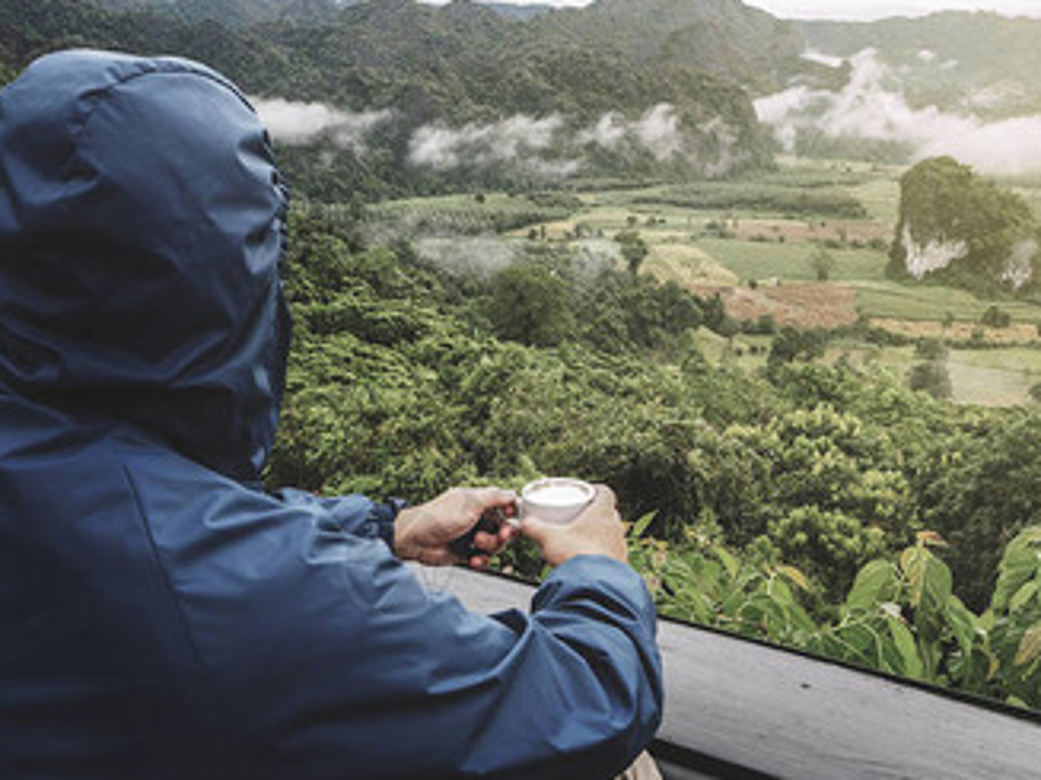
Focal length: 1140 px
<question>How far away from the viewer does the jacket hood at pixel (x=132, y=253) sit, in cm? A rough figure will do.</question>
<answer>89 cm</answer>
